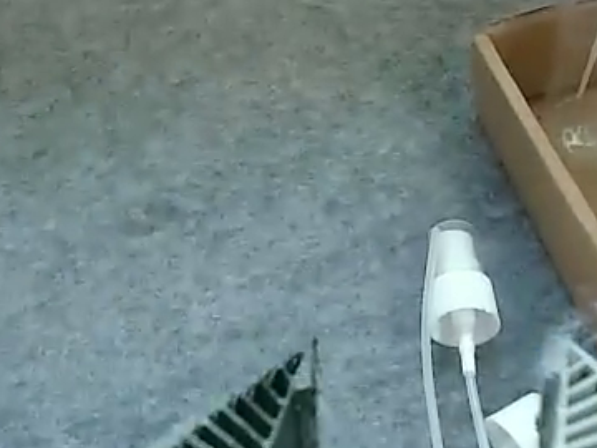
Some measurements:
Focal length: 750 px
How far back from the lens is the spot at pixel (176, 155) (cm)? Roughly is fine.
33

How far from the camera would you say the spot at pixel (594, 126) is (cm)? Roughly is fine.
29

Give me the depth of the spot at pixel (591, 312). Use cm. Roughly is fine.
23

